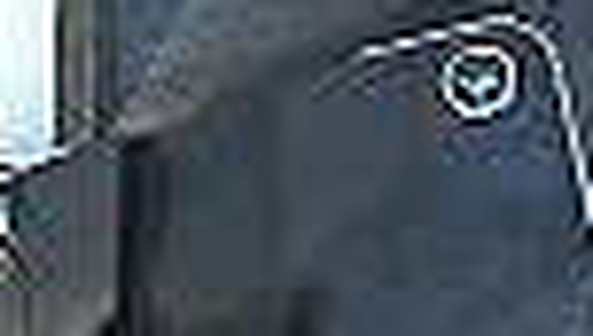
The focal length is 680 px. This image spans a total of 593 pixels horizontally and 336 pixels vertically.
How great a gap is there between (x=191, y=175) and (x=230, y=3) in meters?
0.392

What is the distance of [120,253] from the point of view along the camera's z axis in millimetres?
638

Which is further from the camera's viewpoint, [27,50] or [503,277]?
[27,50]

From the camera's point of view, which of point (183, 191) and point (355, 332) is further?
point (183, 191)

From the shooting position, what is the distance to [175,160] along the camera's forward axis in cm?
69.3

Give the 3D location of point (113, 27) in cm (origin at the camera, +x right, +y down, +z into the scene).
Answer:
(-29.3, -22.4, 107.1)

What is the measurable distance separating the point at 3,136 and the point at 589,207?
774mm

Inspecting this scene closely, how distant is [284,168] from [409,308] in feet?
0.615

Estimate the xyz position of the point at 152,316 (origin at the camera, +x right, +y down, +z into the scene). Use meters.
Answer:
(-0.134, 0.137, 0.627)

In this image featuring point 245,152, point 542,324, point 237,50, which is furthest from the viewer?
point 237,50

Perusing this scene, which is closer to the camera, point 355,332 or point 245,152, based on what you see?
point 355,332

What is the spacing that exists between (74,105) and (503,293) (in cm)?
81.2

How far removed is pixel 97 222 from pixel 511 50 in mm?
410

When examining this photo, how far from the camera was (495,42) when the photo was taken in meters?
0.528

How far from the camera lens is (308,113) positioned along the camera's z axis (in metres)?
0.585

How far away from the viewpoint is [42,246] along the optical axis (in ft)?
2.257

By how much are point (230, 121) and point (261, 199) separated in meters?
0.098

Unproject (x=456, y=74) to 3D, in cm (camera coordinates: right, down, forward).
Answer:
(12.2, -7.2, 52.9)

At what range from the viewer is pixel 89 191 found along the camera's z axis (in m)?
0.682

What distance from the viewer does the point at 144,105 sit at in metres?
1.018

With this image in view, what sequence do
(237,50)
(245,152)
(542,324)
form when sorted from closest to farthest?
(542,324), (245,152), (237,50)

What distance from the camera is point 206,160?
0.672m

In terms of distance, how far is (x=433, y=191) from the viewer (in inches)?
20.08
